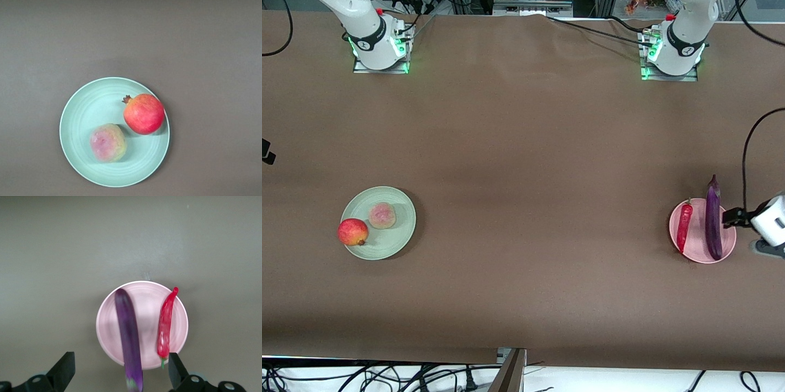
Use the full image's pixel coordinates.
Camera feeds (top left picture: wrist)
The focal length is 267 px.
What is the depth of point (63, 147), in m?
0.553
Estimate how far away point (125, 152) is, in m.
0.568
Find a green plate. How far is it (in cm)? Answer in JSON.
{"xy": [136, 163], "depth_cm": 56.9}
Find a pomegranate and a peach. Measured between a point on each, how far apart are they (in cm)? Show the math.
Pomegranate: pixel (143, 113), depth: about 48.6 cm
Peach: pixel (108, 142), depth: about 50.5 cm
Gap in the image plane: about 8.5 cm
Depth gap = 50.5 - 48.6 = 1.9 cm
Total distance = sqrt(gap in the image plane^2 + depth gap^2) = sqrt(8.5^2 + 1.9^2) = 8.7 cm
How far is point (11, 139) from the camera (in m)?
0.586
